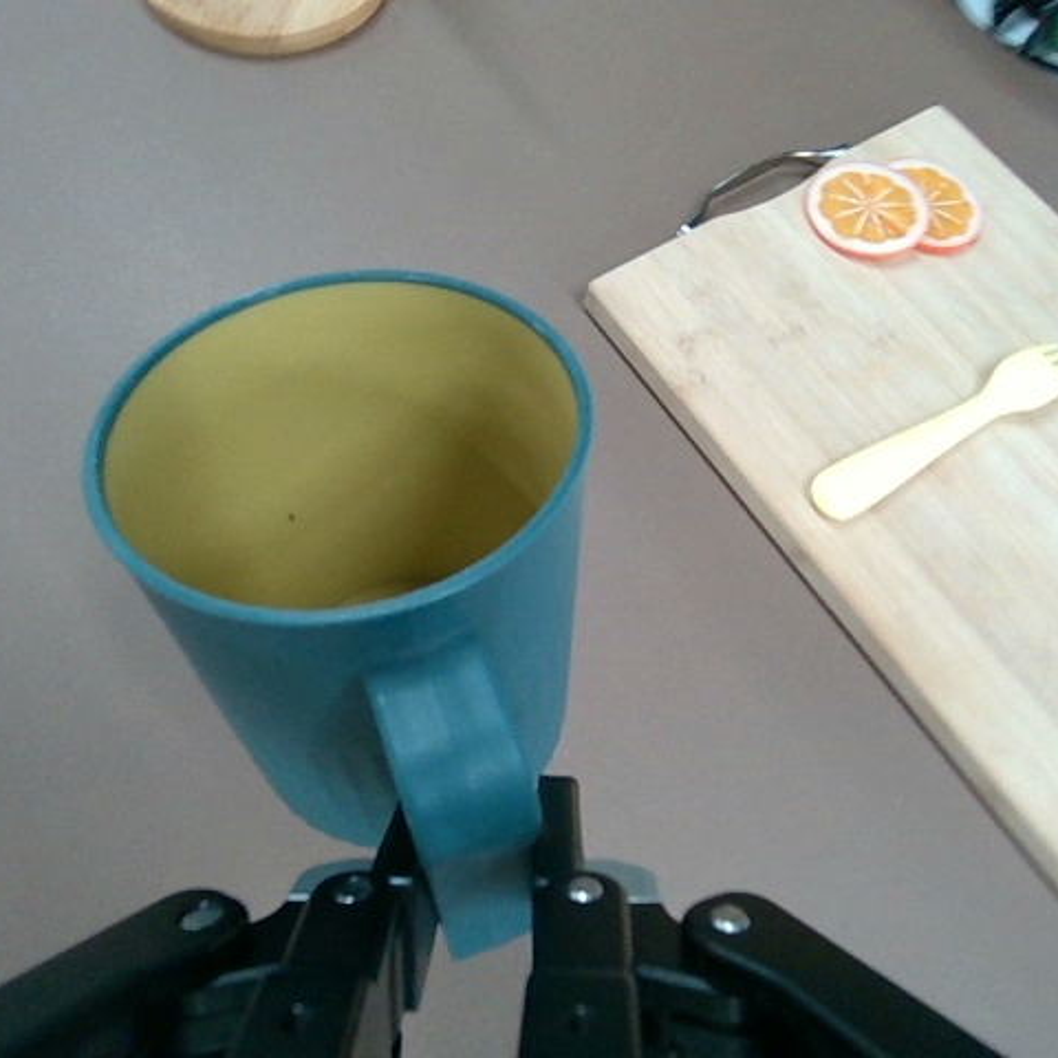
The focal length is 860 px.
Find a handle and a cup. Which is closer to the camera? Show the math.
Handle: at (867, 474), depth ≈ 35.6 cm
Cup: at (338, 468), depth ≈ 20.0 cm
Comparison: 20.0 < 35.6
Closer: cup
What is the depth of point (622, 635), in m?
0.343
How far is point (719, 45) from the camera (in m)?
0.480
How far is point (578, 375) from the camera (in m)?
0.152
